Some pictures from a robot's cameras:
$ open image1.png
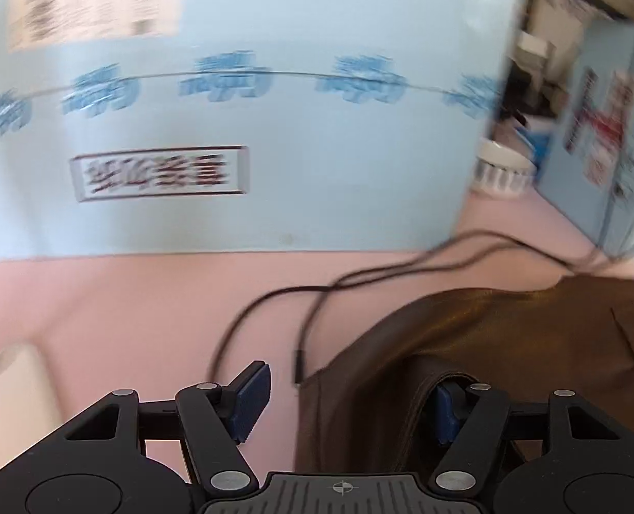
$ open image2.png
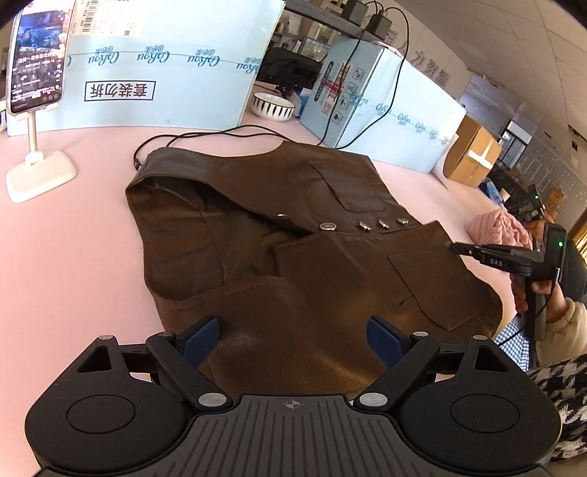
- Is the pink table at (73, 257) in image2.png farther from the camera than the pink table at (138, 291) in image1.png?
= No.
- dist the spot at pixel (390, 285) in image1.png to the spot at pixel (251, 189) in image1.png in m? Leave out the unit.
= 0.120
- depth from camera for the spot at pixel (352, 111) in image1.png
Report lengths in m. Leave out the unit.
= 0.236
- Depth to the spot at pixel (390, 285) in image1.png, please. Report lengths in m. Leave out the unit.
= 0.273
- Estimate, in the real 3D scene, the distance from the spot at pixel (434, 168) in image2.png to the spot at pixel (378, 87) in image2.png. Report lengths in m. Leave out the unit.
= 0.450
